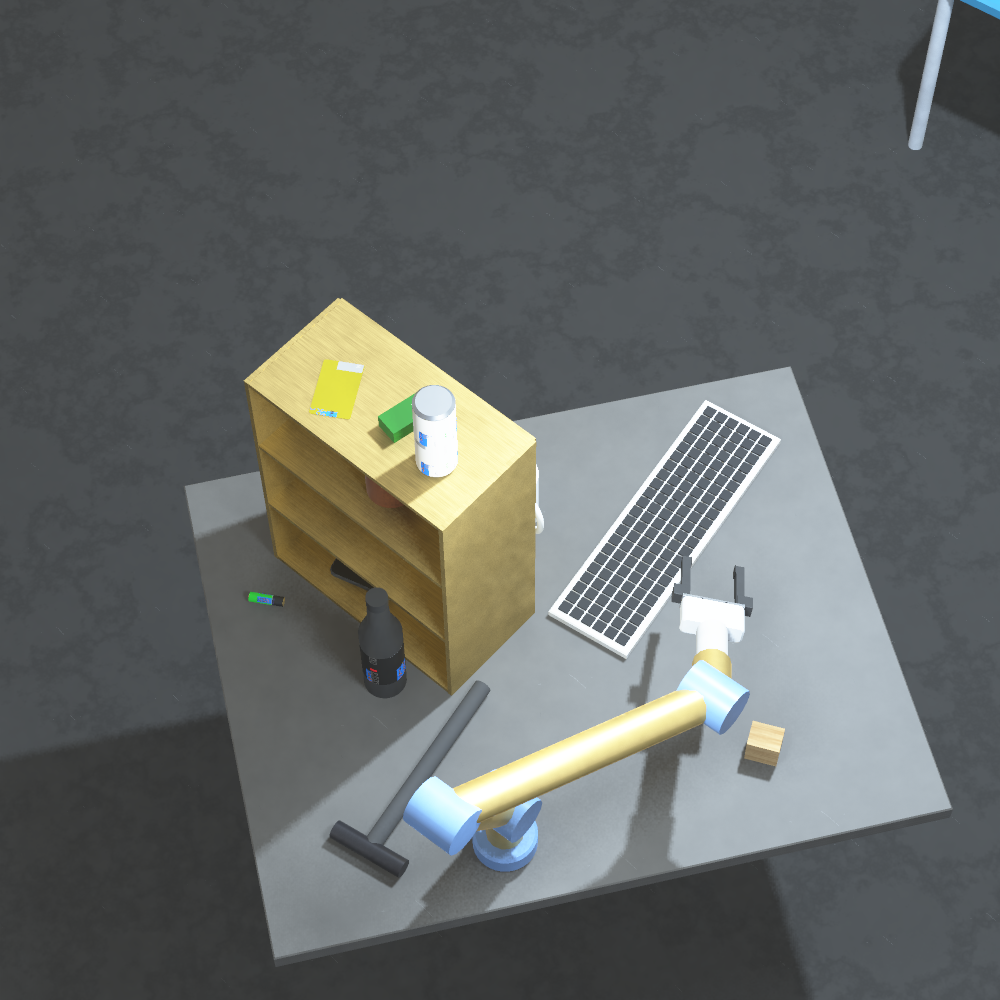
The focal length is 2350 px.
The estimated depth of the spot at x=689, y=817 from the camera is 3.16 metres.
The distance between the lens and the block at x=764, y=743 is 3.17 metres.
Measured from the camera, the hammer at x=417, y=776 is 3.17 metres away.
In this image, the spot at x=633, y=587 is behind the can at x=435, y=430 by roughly 0.50 metres.
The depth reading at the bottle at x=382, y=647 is 3.14 metres.
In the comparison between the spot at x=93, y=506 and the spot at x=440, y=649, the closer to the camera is the spot at x=440, y=649.
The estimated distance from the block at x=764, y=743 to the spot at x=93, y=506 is 1.52 metres.
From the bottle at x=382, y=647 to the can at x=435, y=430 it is 0.42 metres.
